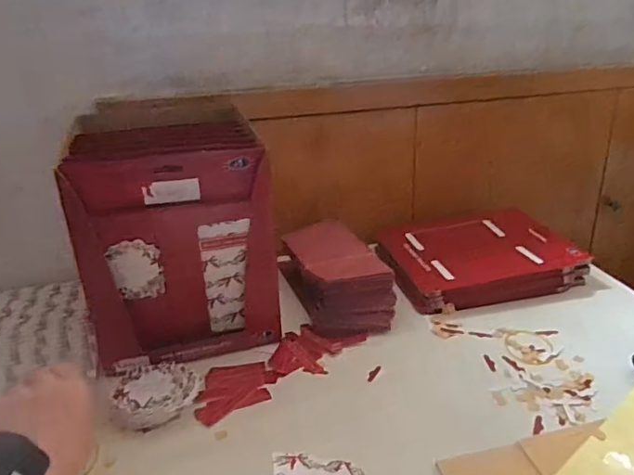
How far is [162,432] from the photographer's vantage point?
51.4 cm

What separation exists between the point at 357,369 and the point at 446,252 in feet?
0.881

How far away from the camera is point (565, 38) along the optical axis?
2.965 feet

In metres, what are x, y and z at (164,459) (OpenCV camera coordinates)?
(-0.138, 0.202, 0.483)

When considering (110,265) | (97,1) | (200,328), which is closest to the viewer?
(110,265)

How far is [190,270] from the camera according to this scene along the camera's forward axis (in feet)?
1.897

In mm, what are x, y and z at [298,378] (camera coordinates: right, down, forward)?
(-20, 154, 575)

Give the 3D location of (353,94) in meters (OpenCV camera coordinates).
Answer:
(0.057, -0.222, 0.813)

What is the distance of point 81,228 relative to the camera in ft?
1.713

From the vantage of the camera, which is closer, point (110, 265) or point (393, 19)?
point (110, 265)

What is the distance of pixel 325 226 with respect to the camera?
2.600 ft

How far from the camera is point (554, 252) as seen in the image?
29.00 inches

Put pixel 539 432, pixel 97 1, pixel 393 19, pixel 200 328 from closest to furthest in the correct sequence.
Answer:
pixel 539 432
pixel 200 328
pixel 97 1
pixel 393 19

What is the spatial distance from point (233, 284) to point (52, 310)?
0.929 feet

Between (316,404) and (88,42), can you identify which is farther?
(88,42)

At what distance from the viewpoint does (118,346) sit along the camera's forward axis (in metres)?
0.580

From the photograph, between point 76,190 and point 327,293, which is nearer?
point 76,190

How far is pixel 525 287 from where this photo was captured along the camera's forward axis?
709mm

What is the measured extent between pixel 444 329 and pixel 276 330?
0.680 ft

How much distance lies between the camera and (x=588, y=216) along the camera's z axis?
1017mm

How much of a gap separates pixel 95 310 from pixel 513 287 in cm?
52.0

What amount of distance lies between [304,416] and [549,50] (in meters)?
0.750

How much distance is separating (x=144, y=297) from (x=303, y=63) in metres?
0.414
